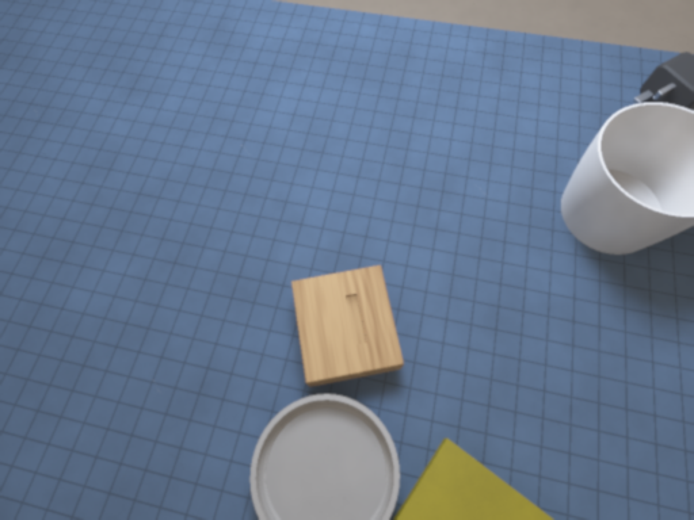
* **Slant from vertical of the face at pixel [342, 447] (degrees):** 90
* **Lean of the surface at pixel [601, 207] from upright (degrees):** 4
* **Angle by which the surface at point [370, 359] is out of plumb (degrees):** 90
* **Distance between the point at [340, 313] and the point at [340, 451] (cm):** 9
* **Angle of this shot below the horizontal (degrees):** 68
